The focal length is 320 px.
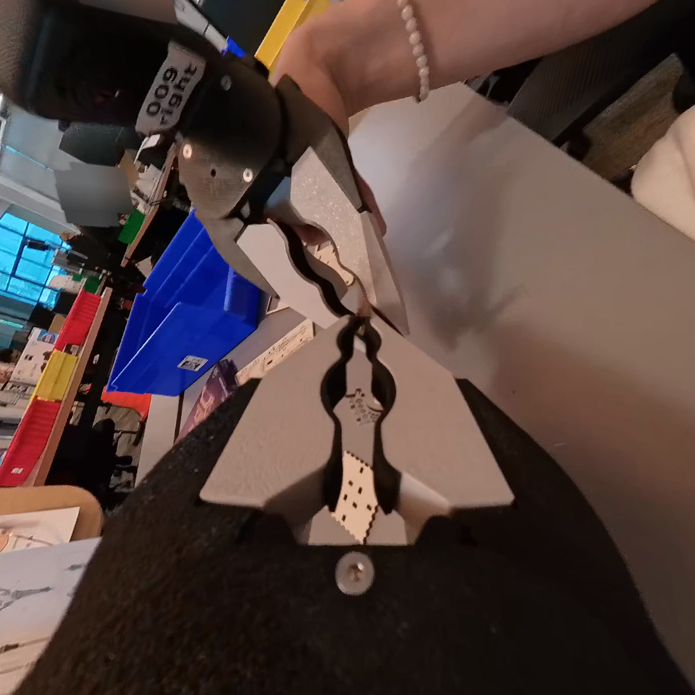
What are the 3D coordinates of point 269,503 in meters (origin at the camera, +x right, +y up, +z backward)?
(-0.015, -0.031, -0.064)

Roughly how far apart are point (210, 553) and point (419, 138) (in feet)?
1.229

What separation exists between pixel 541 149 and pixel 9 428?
382.6 cm

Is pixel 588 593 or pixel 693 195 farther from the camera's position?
pixel 693 195

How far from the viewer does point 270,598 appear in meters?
0.047

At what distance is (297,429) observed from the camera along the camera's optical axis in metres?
0.080

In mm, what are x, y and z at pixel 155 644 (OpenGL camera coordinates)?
(-25, -39, -43)

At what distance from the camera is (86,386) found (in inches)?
71.74

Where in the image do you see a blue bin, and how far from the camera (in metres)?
(182, 317), 0.394 metres

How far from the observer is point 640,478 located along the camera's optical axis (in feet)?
0.428

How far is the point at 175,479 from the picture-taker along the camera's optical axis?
6.9 cm

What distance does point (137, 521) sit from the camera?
0.201ft

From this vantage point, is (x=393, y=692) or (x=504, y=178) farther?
(x=504, y=178)

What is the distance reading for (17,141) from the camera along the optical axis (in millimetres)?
5020

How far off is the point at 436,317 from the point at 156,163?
4.398 metres

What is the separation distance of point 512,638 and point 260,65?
0.222 metres

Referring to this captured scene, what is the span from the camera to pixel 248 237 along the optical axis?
0.593ft

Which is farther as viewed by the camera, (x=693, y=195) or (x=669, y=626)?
(x=693, y=195)
